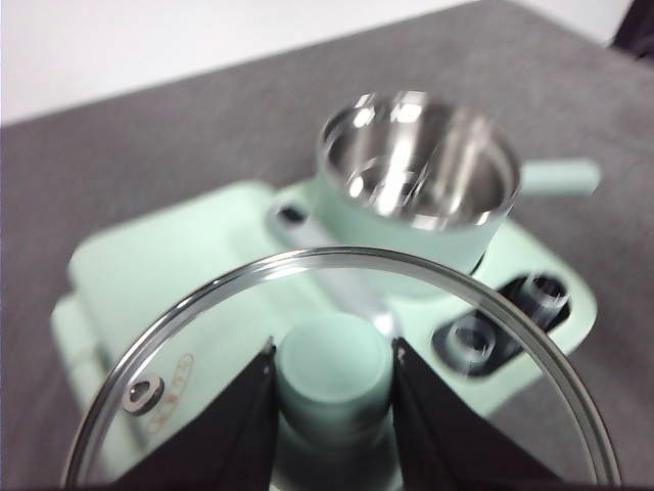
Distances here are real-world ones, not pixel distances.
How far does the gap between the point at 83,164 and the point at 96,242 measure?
0.224m

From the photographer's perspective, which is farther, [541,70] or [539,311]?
[541,70]

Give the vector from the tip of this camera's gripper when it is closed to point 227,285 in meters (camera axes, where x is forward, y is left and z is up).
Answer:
(0.060, 0.044, 0.014)

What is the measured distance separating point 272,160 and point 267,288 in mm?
246

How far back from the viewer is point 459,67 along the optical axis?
722mm

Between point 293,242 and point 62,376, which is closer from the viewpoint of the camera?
point 293,242

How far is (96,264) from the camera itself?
0.333 meters

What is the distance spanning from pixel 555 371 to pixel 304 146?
455mm

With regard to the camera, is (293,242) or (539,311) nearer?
(293,242)

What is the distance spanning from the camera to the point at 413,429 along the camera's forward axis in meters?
0.085

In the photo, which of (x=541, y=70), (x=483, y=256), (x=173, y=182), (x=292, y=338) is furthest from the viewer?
(x=541, y=70)

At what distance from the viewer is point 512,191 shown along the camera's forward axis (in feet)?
1.124

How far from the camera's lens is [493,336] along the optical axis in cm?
33.8

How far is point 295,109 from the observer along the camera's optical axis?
0.614 metres

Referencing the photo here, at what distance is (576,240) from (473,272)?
186mm

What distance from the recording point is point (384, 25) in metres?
0.795

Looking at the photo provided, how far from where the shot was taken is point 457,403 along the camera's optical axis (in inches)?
3.43

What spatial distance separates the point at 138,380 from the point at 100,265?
17.4cm

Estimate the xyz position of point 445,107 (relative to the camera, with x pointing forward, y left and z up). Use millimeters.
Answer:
(399, -94, 118)

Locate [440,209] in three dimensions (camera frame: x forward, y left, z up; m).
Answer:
(0.414, -0.095, 0.033)

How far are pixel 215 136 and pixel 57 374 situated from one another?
0.315m

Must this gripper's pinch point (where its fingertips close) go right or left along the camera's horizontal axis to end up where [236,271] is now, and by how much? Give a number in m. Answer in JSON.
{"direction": "left", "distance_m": 0.041}

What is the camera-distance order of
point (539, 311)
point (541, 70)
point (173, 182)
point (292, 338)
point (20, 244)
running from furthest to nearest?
1. point (541, 70)
2. point (173, 182)
3. point (20, 244)
4. point (539, 311)
5. point (292, 338)

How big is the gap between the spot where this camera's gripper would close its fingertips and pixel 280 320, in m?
0.209

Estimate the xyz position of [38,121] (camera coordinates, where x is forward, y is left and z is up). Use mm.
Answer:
(565, 360, 152)

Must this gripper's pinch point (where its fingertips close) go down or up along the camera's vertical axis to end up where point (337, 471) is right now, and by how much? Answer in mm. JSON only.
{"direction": "down", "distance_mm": 25}

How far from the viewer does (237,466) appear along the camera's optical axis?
0.254 ft
